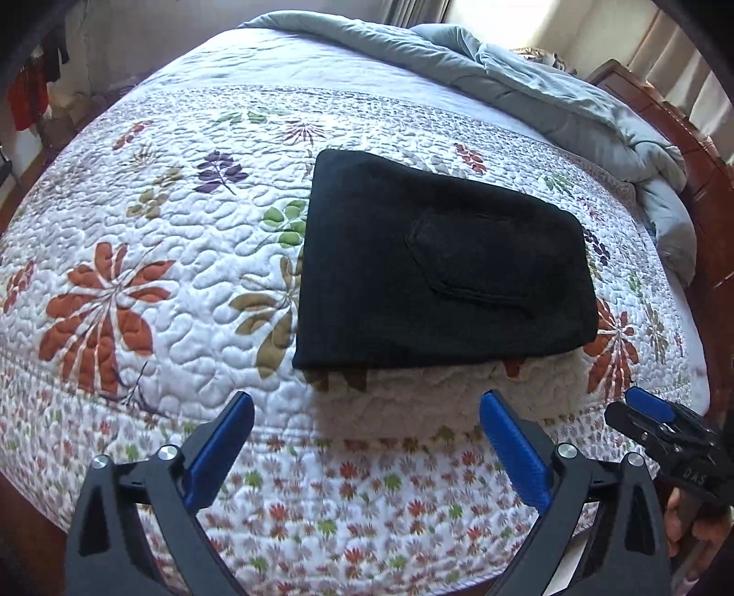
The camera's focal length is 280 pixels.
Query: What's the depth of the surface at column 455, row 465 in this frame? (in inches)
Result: 7.5 inches
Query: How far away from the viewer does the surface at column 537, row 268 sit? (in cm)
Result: 22.6 centimetres
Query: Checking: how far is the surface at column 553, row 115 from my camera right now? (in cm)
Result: 53.6 centimetres
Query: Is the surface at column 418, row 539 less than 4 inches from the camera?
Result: no
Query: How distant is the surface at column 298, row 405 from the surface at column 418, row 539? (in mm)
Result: 138 millimetres
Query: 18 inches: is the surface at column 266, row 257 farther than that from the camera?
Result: no
